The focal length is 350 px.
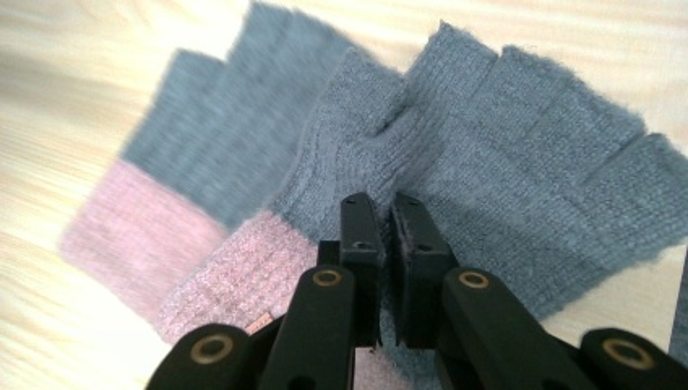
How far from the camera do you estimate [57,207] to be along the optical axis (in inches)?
7.36

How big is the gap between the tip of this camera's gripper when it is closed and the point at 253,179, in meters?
0.068

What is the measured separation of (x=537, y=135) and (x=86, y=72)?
23.3cm

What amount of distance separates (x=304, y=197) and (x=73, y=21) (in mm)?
213

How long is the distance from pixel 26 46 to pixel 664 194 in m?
0.315

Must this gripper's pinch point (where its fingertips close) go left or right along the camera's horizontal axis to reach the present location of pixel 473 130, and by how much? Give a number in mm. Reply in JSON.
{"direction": "right", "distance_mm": 27}

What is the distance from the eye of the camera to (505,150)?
3.77 inches

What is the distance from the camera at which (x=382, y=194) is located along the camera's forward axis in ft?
0.312

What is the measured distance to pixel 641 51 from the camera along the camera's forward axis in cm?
15.1

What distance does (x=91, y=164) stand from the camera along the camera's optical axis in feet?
0.618

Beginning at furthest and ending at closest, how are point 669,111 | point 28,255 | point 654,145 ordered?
1. point 28,255
2. point 669,111
3. point 654,145

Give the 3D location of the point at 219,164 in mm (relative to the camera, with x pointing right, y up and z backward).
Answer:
(-56, 14, -161)

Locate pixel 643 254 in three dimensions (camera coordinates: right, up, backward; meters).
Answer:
(0.082, -0.016, -0.096)

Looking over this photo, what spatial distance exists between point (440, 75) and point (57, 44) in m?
0.231

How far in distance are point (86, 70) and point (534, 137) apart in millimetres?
233

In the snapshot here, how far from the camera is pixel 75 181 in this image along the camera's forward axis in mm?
188

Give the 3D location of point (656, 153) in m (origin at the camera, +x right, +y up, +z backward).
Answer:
(0.084, 0.011, -0.094)

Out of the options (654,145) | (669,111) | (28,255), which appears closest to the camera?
(654,145)

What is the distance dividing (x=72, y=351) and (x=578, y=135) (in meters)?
0.228

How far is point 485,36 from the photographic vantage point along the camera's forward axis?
165 millimetres

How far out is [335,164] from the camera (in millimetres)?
101

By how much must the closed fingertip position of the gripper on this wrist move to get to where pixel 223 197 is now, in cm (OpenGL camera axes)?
(-6.2, 0.5, -4.4)

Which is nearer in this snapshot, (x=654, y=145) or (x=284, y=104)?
(x=654, y=145)

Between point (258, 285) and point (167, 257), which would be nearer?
point (258, 285)

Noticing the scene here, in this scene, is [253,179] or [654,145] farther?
[253,179]

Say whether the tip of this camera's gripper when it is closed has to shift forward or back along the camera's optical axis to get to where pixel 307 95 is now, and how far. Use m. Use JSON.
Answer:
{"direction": "forward", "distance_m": 0.051}

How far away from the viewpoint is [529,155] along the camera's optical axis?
0.309ft
